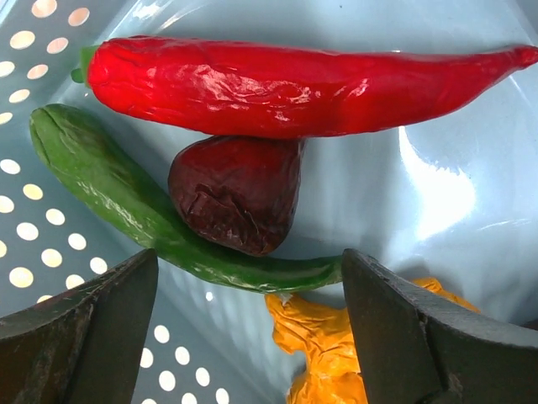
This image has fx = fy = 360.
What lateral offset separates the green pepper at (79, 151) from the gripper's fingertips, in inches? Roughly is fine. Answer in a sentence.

The left/right gap between the gripper fingers and the green pepper at (79, 151) measures 3 inches to the left.

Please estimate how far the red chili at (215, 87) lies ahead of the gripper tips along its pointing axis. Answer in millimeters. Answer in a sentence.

In the gripper's forward direction, the gap from the tips to the red chili at (215, 87) measures 20 millimeters.

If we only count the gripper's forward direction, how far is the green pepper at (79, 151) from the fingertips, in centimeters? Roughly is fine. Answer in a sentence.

Projected onto the approach axis, the distance from the fingertips to the green pepper at (79, 151) comes to 3 centimeters.

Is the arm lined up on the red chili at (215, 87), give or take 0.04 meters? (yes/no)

no

